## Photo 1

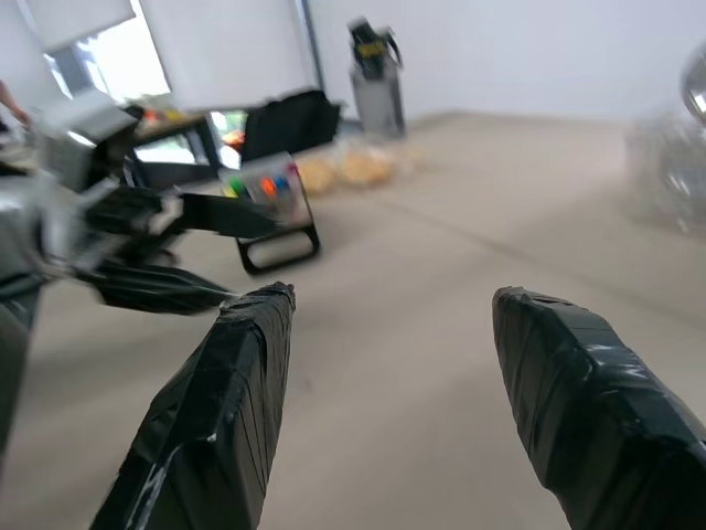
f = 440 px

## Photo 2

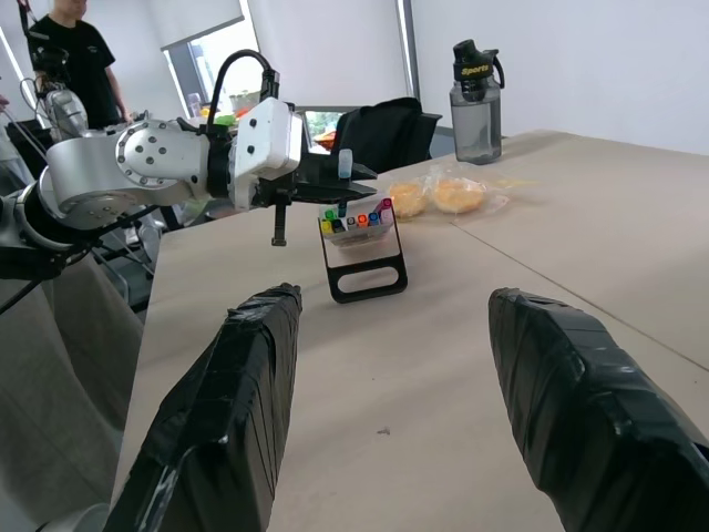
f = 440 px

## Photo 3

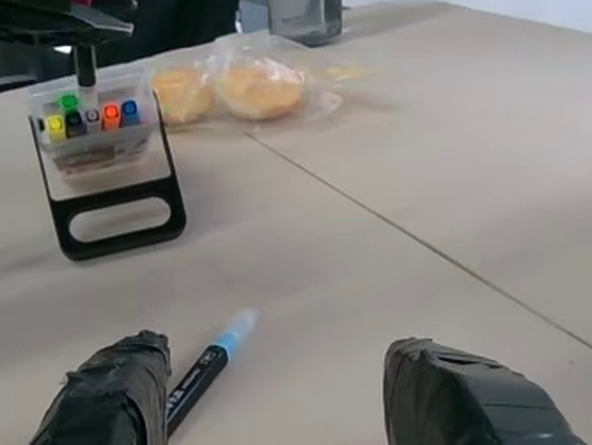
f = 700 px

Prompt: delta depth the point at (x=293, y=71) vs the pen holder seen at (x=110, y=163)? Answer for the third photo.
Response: 16.6 centimetres

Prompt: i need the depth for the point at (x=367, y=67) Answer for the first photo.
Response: 70.8 centimetres

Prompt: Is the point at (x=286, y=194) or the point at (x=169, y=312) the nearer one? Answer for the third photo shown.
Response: the point at (x=169, y=312)

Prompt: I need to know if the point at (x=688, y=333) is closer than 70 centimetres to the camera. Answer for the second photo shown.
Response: yes

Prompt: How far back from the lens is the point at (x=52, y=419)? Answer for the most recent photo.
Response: 6.8 centimetres

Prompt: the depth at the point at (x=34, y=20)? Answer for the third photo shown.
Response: 31.3 centimetres

